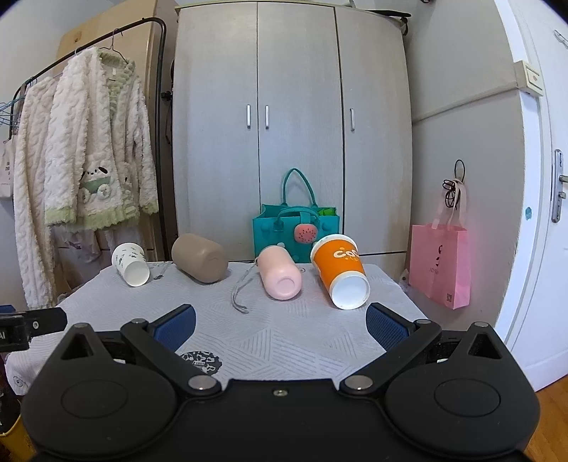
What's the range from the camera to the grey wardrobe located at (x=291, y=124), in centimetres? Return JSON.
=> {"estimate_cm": 98.3}
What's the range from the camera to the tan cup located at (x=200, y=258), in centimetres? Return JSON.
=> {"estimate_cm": 43.9}
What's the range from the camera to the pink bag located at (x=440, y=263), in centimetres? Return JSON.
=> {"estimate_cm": 80.7}
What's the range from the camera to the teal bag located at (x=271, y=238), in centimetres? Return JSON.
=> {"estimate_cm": 90.3}
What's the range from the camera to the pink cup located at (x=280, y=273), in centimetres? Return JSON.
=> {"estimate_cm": 39.1}
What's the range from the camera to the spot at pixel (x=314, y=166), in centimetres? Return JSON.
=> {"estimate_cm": 103.8}
